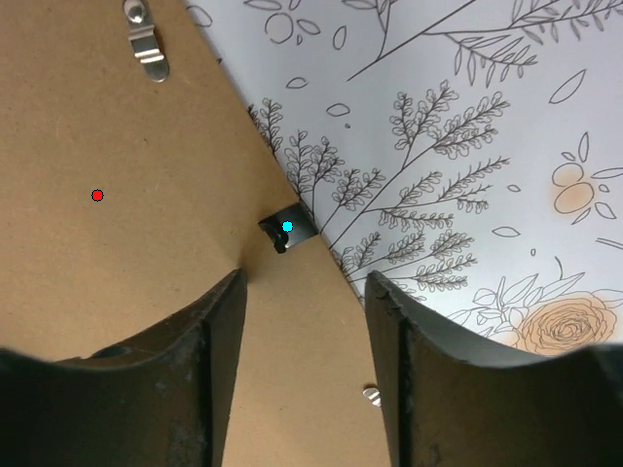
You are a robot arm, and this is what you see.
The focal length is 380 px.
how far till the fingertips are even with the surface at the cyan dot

1.2 cm

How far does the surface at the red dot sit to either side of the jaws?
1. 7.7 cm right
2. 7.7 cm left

2

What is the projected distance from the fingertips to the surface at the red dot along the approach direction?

2.1 cm

